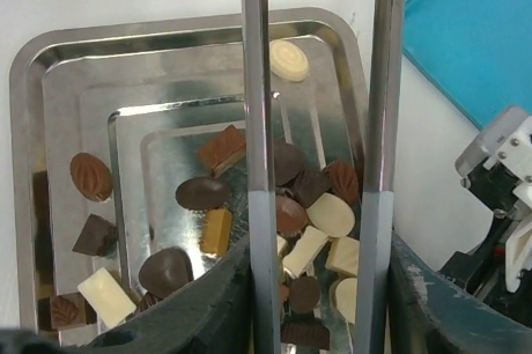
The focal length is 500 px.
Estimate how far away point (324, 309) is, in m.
0.350
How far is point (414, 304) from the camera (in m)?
0.091
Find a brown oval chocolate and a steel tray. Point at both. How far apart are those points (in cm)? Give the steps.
Brown oval chocolate: pixel (90, 174), depth ≈ 34.1 cm
Steel tray: pixel (124, 90), depth ≈ 37.4 cm
Gap in the image plane ≈ 6.3 cm
Depth gap = 37.4 − 34.1 = 3.3 cm
Total distance = √(gap in the image plane² + depth gap²) = √(6.3² + 3.3²) = 7.1 cm
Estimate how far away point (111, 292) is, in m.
0.325
